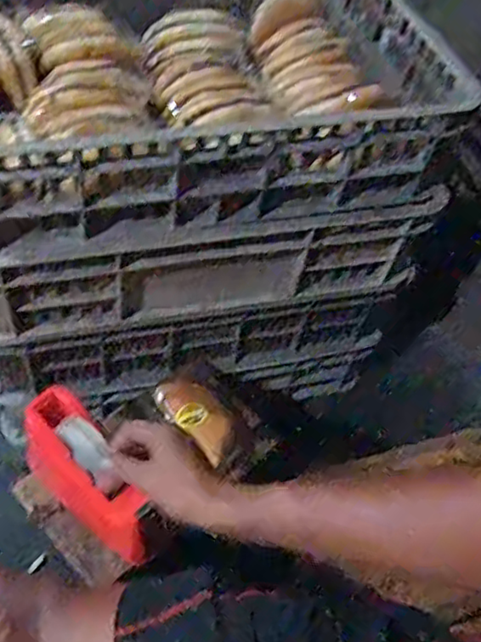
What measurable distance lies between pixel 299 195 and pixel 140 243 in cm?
19.7

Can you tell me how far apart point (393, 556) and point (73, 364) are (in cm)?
52.3

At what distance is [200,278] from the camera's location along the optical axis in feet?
2.796

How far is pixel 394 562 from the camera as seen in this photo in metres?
0.503

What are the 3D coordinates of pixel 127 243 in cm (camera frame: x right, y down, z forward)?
(-13.2, -9.0, 75.5)

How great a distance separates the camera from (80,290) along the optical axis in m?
0.785

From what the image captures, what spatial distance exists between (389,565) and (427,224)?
1.592 feet

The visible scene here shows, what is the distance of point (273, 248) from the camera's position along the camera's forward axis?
2.747 ft

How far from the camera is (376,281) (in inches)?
36.57

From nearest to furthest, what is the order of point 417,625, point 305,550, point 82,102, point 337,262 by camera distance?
point 417,625 < point 305,550 < point 82,102 < point 337,262

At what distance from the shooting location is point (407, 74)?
992mm

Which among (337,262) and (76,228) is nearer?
(76,228)

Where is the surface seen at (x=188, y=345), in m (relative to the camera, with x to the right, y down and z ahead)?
(-0.075, 0.035, 0.927)

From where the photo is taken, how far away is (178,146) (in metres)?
0.678

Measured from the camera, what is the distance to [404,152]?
776 mm

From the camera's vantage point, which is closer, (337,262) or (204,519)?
(204,519)

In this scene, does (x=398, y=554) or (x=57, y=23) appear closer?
(x=398, y=554)

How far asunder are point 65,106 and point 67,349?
1.000 feet

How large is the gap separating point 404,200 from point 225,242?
22.8cm

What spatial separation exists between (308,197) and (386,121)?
0.120m

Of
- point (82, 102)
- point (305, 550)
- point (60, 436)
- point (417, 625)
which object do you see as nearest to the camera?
point (417, 625)

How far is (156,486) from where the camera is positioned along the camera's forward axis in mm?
551

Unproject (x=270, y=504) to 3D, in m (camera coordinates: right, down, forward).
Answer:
(0.025, 0.152, 0.541)
